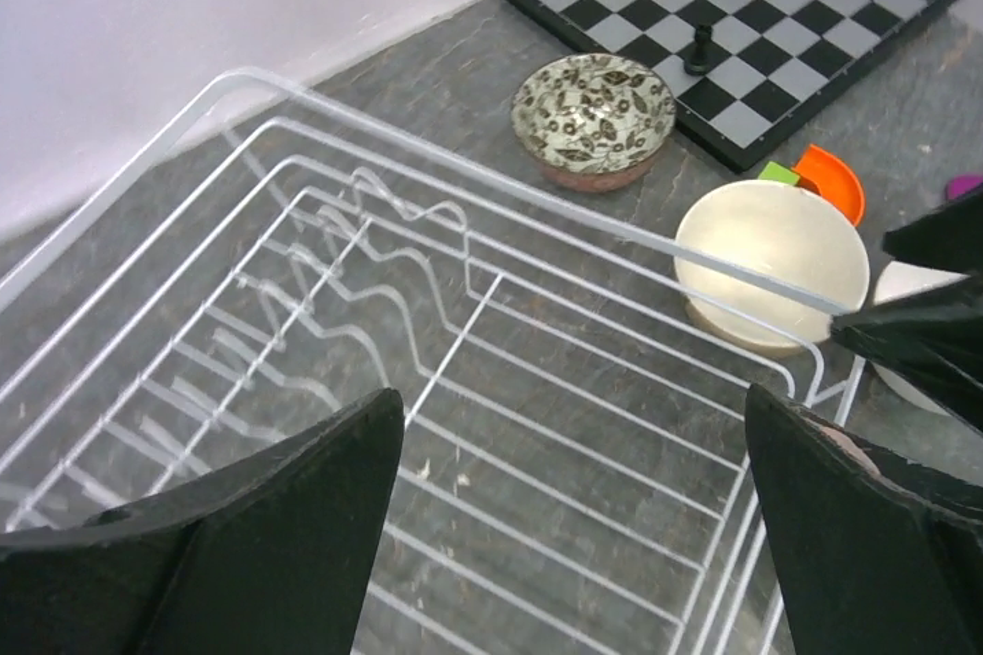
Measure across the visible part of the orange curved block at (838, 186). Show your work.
True size ≈ 6.0 cm
Edges: (801, 159), (864, 205)
Apparent size = sqrt((864 - 801)^2 + (205 - 159)^2) = 78 px
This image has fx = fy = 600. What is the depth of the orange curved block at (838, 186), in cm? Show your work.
Depth = focal length * true size / apparent size = 600 * 6.0 / 78 = 46.2 cm
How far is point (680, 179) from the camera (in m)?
0.46
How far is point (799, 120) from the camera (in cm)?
45.9
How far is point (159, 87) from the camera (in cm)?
46.8
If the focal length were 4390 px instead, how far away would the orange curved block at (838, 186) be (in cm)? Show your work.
Depth = focal length * true size / apparent size = 4390 * 6.0 / 78 = 337.7 cm
